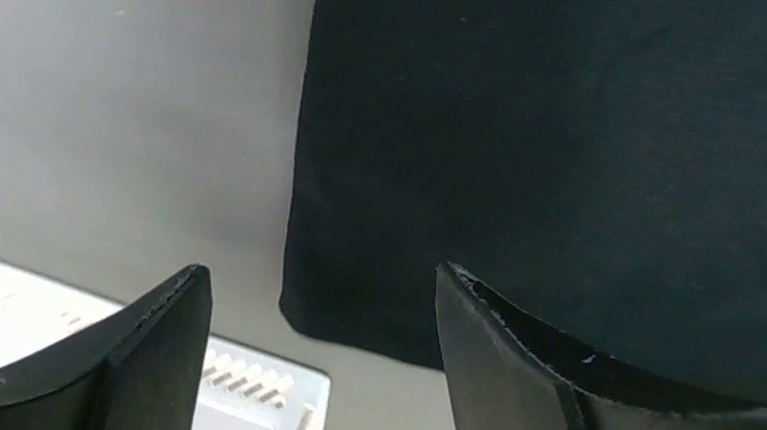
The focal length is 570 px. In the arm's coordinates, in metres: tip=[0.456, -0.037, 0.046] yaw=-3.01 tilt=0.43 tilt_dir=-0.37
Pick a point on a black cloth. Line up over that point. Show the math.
Black cloth: pixel (539, 108)
Going straight down, the gripper lands at: (346, 233)
Offset right in the picture ~ 0.042 m
Offset up in the picture ~ 0.046 m
Picture right, in the arm's axes = (cos(yaw), sin(yaw)) = (cos(-3.01), sin(-3.01)) = (-0.991, -0.131)
Picture up, in the arm's axes = (-sin(yaw), cos(yaw)) = (0.131, -0.991)
Move = offset right * picture right + offset up * picture up = 0.042 * (-0.991, -0.131) + 0.046 * (0.131, -0.991) = (-0.036, -0.051) m
Target = tip + move = (0.456, -0.037) + (-0.036, -0.051) = (0.420, -0.088) m
Length of the move = sqrt((-0.036)**2 + (-0.051)**2) = 0.062 m
Lined up before the move (within 0.02 m)? 0.062 >= 0.02, so no
